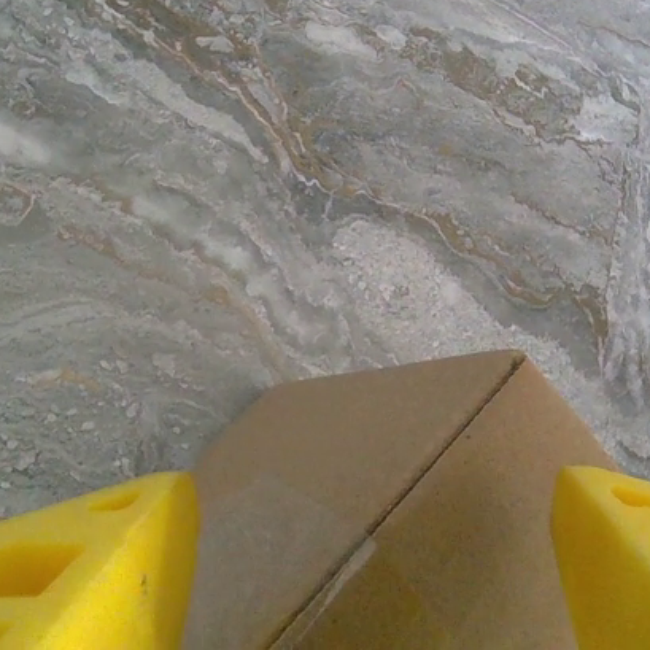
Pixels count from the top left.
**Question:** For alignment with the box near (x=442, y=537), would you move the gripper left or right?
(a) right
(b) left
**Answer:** (a) right

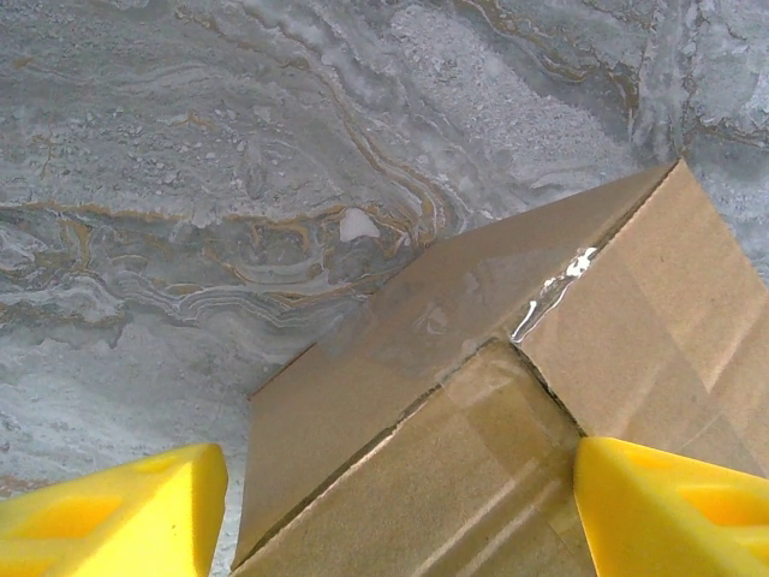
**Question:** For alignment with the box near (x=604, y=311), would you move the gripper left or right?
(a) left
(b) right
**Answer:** (b) right

